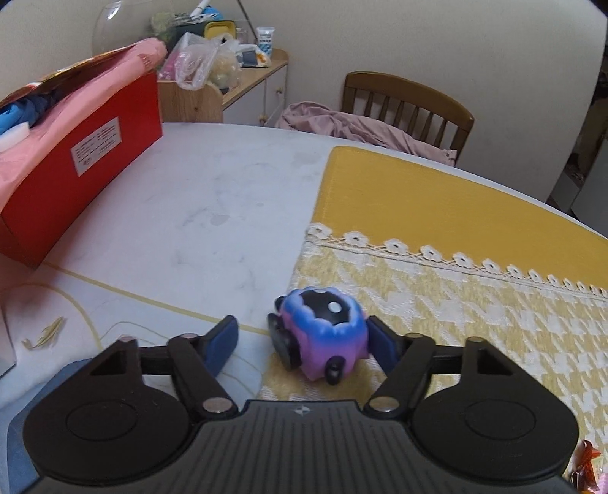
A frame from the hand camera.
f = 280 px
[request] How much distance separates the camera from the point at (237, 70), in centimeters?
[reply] Approx. 46.5 centimeters.
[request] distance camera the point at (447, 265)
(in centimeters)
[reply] Approx. 22.9 centimeters.
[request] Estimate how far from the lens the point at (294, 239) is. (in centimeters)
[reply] Approx. 23.6 centimeters.
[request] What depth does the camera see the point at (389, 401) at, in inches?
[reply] Approx. 2.4 inches.
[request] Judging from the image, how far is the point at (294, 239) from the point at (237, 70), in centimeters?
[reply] Approx. 43.4 centimeters.
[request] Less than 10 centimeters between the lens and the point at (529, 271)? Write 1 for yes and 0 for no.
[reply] 0
